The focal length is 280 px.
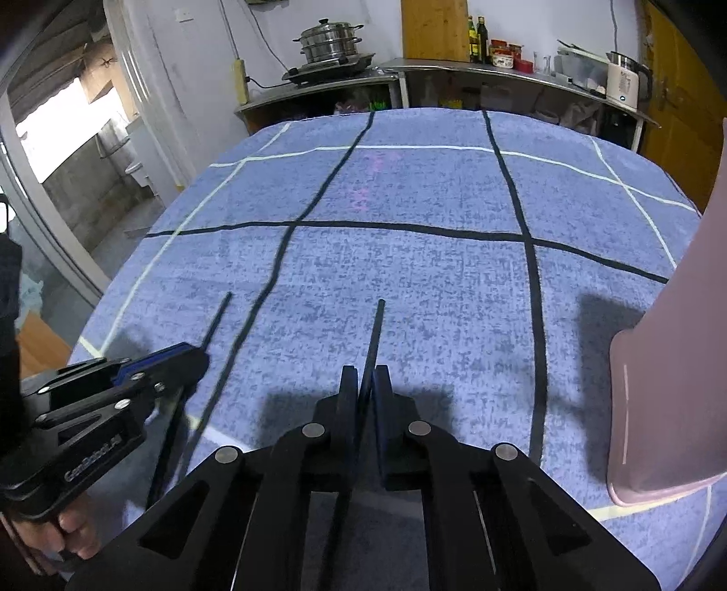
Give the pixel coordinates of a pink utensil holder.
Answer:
(668,409)

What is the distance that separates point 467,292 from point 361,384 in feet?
0.246

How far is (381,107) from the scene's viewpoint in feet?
2.962

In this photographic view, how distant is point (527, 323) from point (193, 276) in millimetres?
238

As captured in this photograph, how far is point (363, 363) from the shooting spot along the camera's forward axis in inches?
5.27

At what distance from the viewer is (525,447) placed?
9.4 centimetres

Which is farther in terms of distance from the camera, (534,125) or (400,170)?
(534,125)

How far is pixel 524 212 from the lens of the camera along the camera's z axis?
173 mm

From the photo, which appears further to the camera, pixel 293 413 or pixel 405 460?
pixel 293 413

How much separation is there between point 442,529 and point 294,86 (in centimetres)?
137.0

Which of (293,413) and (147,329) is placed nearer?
(293,413)

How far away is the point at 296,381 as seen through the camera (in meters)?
0.134

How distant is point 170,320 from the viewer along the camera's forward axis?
17.5 centimetres

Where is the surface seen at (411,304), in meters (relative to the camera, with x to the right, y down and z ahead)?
(0.027, -0.001, 0.148)

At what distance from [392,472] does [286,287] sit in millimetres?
133

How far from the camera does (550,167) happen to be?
213mm

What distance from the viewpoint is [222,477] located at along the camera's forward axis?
5.6cm

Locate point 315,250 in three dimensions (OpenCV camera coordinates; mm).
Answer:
(-32, -38, 187)
